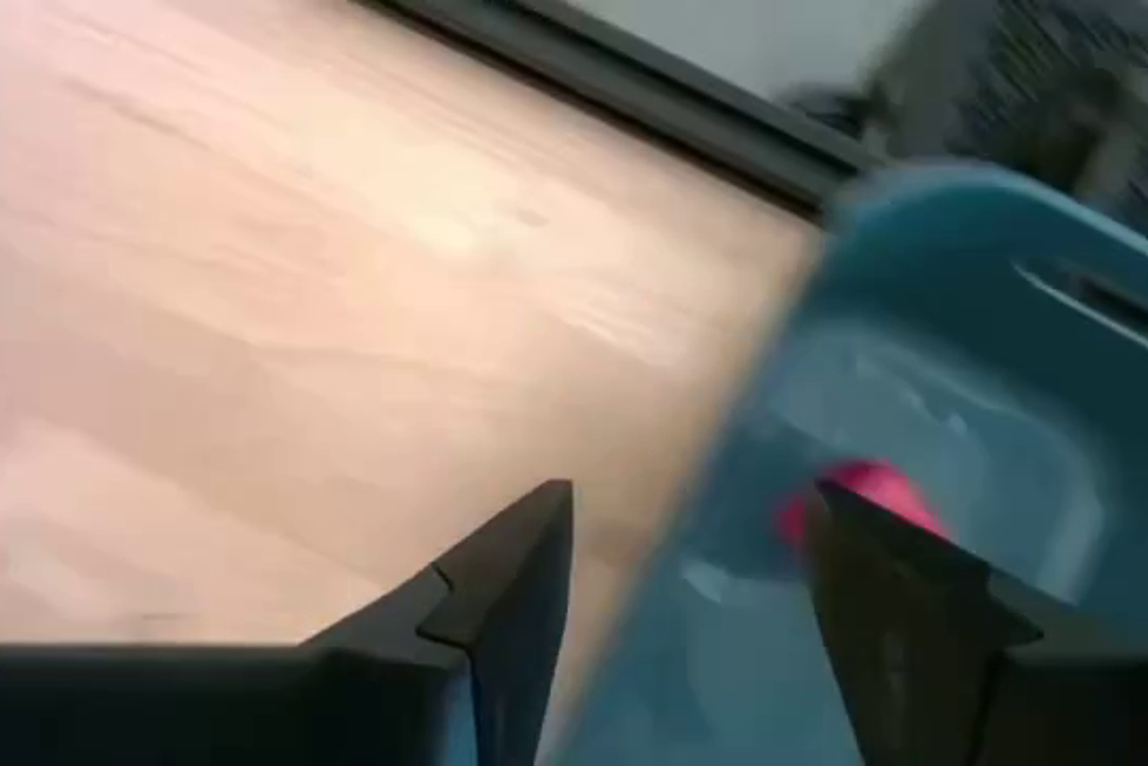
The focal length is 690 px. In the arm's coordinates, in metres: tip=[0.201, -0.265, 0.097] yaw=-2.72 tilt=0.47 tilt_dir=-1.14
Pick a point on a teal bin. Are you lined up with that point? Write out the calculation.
Teal bin: at (1013, 352)
Spot straight below the gripper: (657, 483)
Error right in the picture ≈ 0.099 m
Error up in the picture ≈ 0.038 m
Picture right, in the arm's axes = (cos(yaw), sin(yaw)) = (cos(-2.72), sin(-2.72)) = (-0.912, -0.409)
Picture up, in the arm's axes = (-sin(yaw), cos(yaw)) = (0.409, -0.912)
Move = error right × picture right + error up × picture up = 0.099 × (-0.912, -0.409) + 0.038 × (0.409, -0.912) = (-0.075, -0.075) m
Goal = tip + move = (0.201, -0.265) + (-0.075, -0.075) = (0.126, -0.340) m
Length of the move = √((-0.075)² + (-0.075)²) = 0.106 m
Lined up (within 0.02 m)? 0.106 ≥ 0.02, so no
